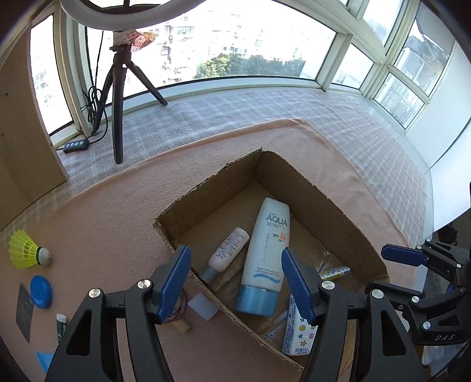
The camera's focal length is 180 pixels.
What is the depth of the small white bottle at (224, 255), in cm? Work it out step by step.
True span: about 2.0 cm
Edges: (216, 249), (231, 261)
Span in pixels = sqrt((231 - 216)^2 + (261 - 249)^2) = 19 px
Distance = focal length * true span / span in pixels = 180 * 2.0 / 19 = 18.9 cm
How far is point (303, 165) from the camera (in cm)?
32.4
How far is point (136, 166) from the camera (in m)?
0.251
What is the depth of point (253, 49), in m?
0.398
